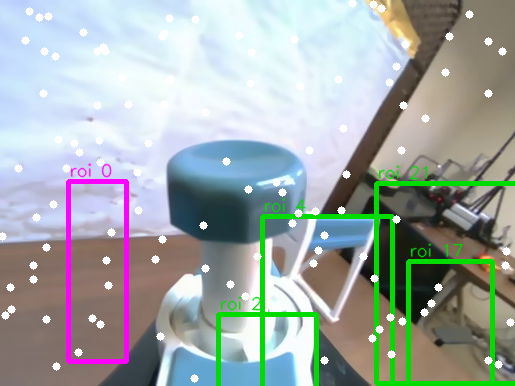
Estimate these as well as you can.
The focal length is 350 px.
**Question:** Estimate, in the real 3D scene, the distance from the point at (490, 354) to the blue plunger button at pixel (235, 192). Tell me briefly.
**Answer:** Roughly 3.225 m.

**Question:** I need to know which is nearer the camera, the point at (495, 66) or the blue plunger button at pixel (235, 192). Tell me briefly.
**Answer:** The closer one is the blue plunger button at pixel (235, 192).

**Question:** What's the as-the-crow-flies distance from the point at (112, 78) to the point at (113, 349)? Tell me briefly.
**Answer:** roughly 0.425 m

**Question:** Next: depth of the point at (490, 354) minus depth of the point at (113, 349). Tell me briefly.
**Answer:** Roughly 2.093 m farther from the camera.

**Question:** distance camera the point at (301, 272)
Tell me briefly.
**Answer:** Roughly 1.004 m from the viewpoint.

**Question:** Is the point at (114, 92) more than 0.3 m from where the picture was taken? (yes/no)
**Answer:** yes

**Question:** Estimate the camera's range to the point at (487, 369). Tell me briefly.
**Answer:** It's 2.416 m away.

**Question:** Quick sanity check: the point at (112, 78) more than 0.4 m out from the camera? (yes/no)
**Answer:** yes

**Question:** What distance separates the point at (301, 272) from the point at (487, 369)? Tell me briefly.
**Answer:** About 2.177 m.

